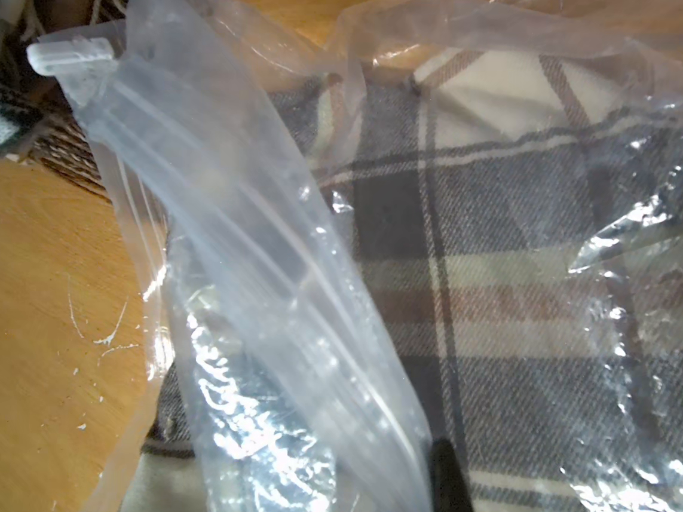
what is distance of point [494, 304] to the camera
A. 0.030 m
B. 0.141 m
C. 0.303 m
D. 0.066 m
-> B
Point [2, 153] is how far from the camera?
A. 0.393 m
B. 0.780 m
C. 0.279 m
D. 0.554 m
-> C
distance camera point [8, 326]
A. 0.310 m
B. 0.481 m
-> B
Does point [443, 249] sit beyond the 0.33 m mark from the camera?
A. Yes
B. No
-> B
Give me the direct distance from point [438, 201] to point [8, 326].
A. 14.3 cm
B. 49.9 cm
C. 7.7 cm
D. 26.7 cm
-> B
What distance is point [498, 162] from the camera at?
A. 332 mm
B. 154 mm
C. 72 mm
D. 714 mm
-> B
